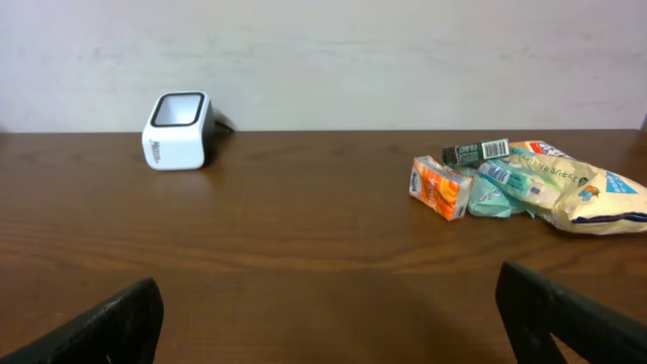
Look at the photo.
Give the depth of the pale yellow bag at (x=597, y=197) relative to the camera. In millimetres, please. 305 mm.
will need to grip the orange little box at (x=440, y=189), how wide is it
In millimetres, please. 52 mm.
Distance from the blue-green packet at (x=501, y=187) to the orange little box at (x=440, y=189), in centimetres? 6.8 cm.
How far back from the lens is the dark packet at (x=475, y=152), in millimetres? 391 mm.
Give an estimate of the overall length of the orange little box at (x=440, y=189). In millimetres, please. 74 mm.
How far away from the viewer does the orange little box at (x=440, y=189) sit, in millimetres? 368 mm.
